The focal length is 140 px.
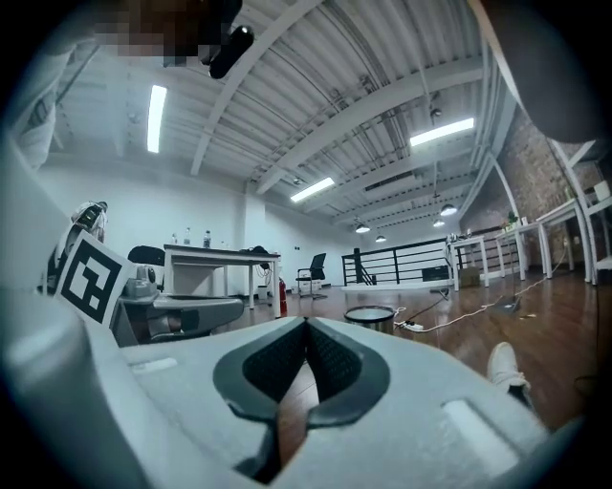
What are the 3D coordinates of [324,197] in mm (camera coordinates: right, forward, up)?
(495, 4333, 1487)

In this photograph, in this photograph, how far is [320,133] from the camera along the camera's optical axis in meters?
2.10

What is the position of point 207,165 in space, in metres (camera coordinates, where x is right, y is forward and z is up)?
(-2.279, 2.612, 1.793)

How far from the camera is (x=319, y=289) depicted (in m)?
4.38

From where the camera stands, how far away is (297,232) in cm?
463.5

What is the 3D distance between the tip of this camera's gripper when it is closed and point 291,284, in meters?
4.15

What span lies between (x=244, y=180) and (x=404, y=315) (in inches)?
164.21

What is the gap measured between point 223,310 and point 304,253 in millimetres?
4586

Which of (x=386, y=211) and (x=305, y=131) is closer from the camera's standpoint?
(x=305, y=131)

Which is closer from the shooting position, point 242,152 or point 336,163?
point 242,152

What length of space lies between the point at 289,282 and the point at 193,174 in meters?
3.61

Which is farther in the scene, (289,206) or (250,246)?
(289,206)

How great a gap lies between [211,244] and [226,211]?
82.4cm

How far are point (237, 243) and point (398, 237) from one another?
695.0 cm

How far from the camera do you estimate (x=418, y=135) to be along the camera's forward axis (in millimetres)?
1584

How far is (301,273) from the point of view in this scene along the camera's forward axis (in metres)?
4.41

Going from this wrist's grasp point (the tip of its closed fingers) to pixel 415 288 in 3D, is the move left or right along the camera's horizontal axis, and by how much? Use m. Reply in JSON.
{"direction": "right", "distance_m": 2.245}

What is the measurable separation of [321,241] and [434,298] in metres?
4.25

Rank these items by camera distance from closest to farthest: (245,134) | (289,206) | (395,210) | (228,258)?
(228,258) < (245,134) < (289,206) < (395,210)

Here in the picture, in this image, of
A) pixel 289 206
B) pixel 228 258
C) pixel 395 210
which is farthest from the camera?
pixel 395 210

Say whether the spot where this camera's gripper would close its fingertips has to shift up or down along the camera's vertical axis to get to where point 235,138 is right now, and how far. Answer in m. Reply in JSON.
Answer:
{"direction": "up", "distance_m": 2.013}

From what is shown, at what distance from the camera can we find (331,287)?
15.273 feet

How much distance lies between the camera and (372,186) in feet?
12.51

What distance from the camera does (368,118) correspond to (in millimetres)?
1642

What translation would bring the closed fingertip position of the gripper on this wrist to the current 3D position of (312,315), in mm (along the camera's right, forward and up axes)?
(48, 1502, -793)

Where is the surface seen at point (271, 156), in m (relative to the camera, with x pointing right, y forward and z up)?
(-0.793, 2.692, 1.871)

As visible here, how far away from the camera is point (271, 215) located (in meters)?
3.94
